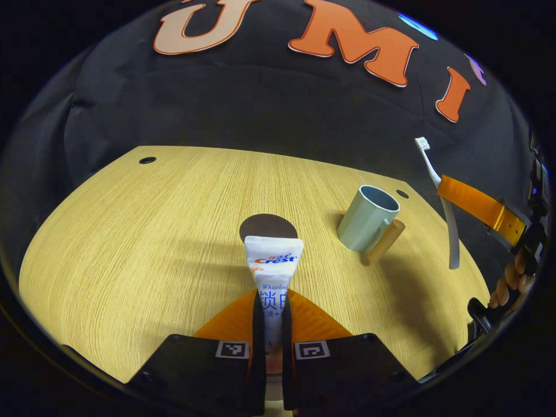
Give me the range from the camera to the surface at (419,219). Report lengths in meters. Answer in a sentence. In this image, the depth of the surface at (419,219) is roughly 0.563 meters.
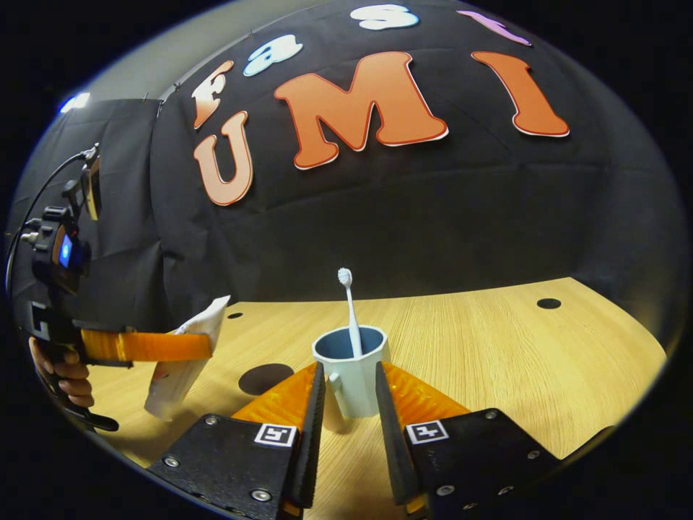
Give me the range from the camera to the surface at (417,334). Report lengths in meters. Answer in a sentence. In this image, the depth of the surface at (417,334) is roughly 0.368 meters.
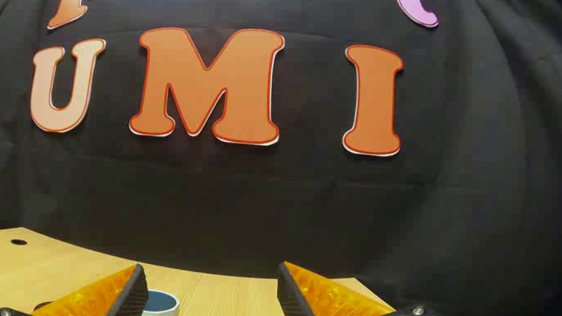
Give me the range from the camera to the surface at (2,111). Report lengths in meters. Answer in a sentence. In this image, the depth of the surface at (2,111) is roughly 0.442 meters.
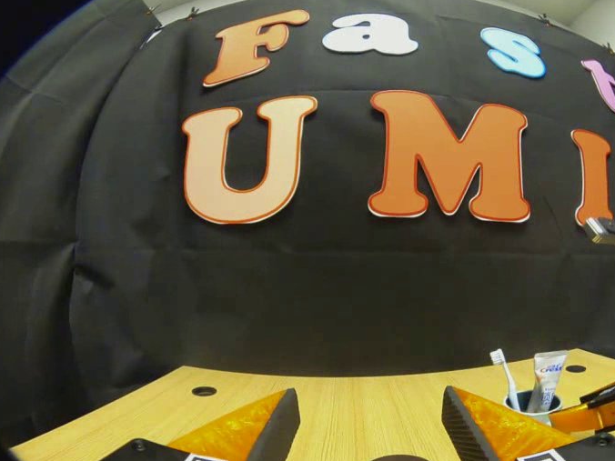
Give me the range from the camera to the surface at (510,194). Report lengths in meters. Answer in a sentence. In this image, the depth of the surface at (510,194) is roughly 0.544 meters.
